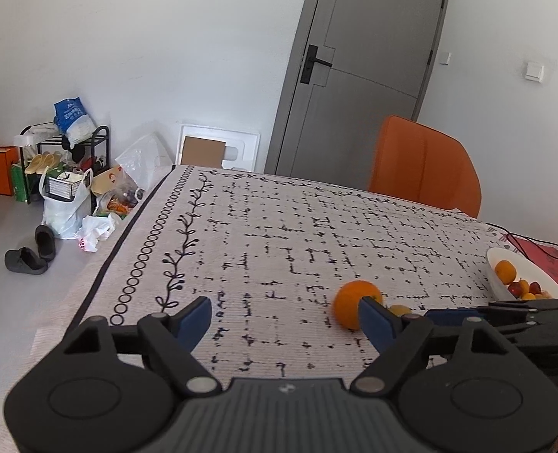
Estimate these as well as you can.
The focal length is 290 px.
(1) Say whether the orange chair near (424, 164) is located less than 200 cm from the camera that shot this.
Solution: yes
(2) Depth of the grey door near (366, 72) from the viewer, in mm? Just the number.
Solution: 1473
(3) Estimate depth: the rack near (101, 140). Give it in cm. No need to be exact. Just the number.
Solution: 139
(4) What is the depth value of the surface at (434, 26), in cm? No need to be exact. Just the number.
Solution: 131
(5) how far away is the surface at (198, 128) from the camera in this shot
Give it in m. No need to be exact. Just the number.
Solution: 1.55
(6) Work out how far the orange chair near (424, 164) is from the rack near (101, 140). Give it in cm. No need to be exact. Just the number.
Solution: 164
